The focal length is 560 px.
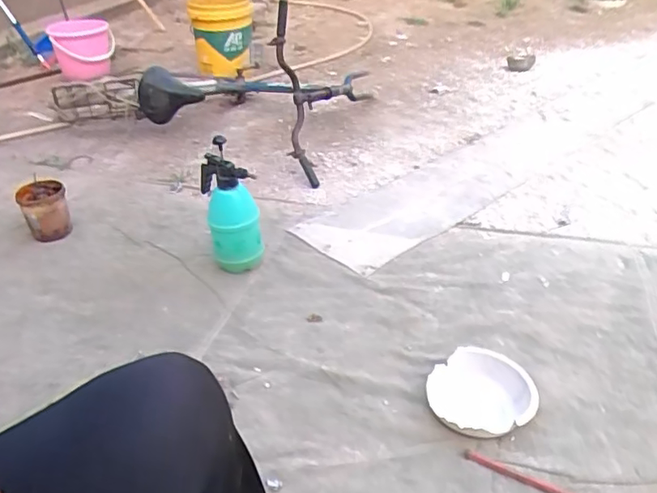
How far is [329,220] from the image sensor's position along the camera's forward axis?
1.542 meters

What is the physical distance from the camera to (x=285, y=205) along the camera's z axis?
1.657 metres

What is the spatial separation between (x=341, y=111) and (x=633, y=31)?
137.3cm

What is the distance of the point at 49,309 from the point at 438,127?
56.10 inches

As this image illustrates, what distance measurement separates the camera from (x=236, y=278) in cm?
134.2

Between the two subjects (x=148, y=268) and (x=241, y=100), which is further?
(x=241, y=100)

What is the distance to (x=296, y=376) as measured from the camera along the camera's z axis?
1.071 meters

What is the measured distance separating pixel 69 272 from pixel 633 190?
4.805 feet

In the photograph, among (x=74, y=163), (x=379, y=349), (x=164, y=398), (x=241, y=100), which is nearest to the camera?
(x=164, y=398)

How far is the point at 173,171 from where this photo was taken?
6.164ft

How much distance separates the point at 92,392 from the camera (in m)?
0.431

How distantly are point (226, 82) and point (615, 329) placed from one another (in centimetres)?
179.6

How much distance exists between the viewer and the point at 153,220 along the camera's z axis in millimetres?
1627

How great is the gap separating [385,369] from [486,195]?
26.78 inches

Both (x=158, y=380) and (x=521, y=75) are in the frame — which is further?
(x=521, y=75)

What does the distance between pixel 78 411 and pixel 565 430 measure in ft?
2.757

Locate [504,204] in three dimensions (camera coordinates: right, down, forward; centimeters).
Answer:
(46.2, -11.0, 151.0)

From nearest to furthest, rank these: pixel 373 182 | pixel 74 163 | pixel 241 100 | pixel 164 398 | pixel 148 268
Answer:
pixel 164 398 < pixel 148 268 < pixel 373 182 < pixel 74 163 < pixel 241 100

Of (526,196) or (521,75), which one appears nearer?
(526,196)

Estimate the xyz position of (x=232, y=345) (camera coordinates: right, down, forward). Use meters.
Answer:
(-0.199, 0.203, 1.147)

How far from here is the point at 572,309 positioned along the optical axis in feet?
3.954

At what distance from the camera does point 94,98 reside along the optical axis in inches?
81.85

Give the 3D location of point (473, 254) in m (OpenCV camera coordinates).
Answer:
(0.345, 0.018, 1.364)
